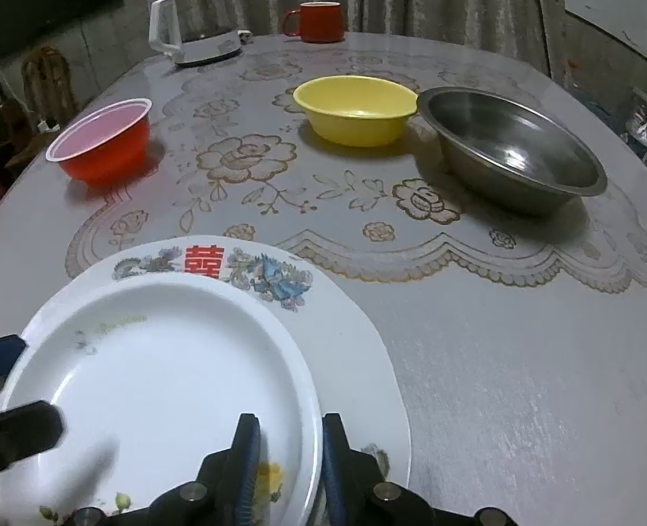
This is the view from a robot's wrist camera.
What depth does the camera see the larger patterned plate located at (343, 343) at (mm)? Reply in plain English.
It's roughly 135mm from the lens.
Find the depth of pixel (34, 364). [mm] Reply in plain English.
I'd estimate 125mm.
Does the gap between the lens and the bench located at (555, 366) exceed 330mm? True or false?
false
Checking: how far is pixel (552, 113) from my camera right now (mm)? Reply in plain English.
About 490mm from the camera.
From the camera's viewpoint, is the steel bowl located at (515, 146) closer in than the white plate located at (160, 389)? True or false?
false
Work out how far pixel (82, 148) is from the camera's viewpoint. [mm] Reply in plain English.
Pixel (82, 148) sits about 293mm away.
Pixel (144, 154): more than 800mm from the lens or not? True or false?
false
